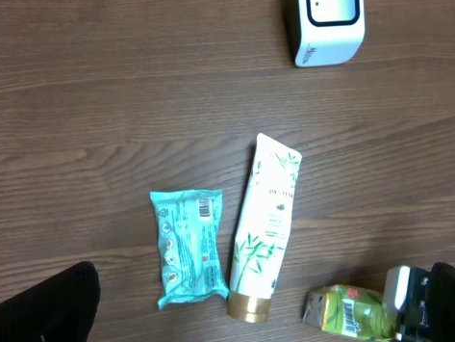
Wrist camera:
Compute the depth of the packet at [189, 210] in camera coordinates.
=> The packet at [189, 210] sits about 37 centimetres away.
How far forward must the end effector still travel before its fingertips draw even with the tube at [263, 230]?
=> Looks like 22 centimetres.
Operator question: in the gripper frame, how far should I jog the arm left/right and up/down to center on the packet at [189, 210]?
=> It's 8 centimetres left and 13 centimetres down.
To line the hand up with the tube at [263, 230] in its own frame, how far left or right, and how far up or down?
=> The gripper should go 1 centimetre right and 15 centimetres down.
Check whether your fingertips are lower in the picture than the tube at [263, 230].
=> Yes.
